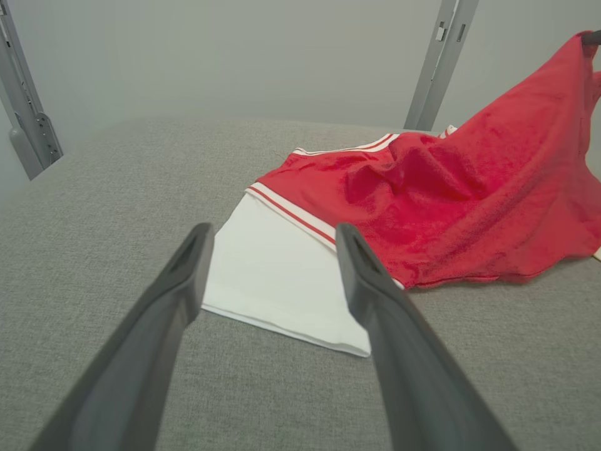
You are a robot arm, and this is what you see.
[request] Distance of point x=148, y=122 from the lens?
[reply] Around 448 millimeters.
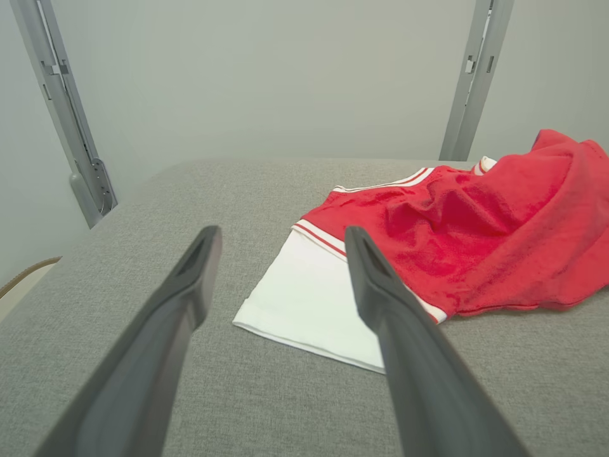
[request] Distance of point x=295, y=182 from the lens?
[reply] Around 436 millimeters.
